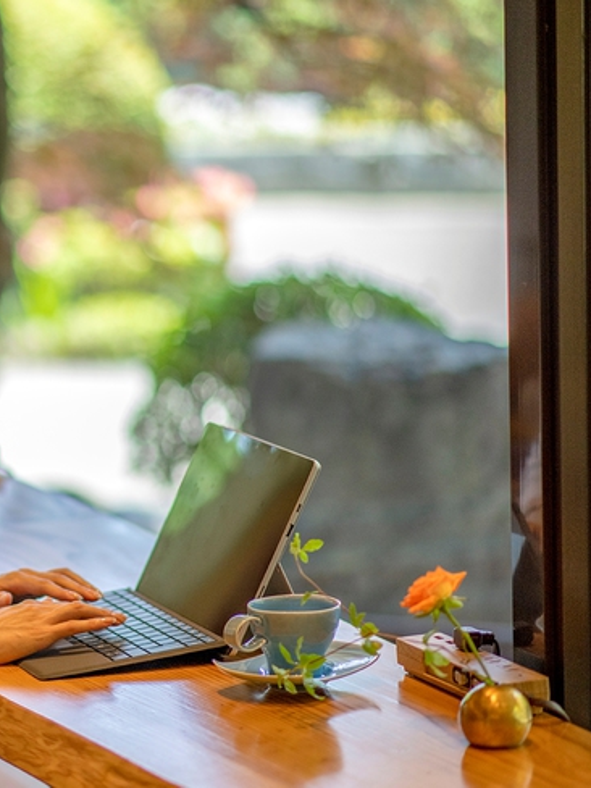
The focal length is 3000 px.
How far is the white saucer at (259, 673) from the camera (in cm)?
255.0
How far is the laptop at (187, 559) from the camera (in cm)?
266.3
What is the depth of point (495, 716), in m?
2.379
